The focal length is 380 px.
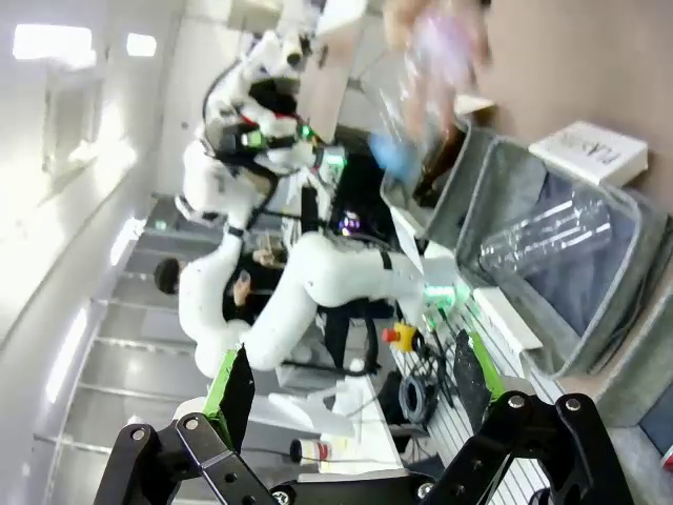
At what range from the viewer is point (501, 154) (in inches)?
20.31

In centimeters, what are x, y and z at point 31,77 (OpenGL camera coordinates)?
(-170.2, 101.5, -146.3)

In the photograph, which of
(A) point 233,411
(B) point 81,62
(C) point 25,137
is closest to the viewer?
(A) point 233,411

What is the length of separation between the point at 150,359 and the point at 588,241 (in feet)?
11.370

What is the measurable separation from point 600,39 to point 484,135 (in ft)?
0.839

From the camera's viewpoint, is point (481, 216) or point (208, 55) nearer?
point (481, 216)

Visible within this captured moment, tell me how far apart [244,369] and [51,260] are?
9.384 ft

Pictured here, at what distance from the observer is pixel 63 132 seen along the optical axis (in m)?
2.075

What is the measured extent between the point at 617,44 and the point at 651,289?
1.106 ft

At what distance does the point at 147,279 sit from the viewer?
3939 mm

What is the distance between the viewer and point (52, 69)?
65.96 inches

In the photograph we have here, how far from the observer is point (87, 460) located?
2092 mm

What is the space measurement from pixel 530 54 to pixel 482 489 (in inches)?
27.49

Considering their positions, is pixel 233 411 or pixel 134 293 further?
pixel 134 293

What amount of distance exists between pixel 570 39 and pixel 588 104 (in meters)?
0.125

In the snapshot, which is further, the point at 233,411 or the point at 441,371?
the point at 441,371

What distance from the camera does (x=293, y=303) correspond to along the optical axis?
2.618 ft

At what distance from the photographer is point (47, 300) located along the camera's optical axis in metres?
2.190

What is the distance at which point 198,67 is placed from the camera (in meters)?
4.550

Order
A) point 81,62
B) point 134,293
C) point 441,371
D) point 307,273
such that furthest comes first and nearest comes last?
point 134,293 > point 81,62 > point 441,371 > point 307,273

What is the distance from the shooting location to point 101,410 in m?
2.474

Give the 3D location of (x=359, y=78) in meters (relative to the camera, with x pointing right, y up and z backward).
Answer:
(0.103, 0.824, -1.616)

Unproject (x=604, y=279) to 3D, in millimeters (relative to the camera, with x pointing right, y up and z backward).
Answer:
(339, -25, -404)
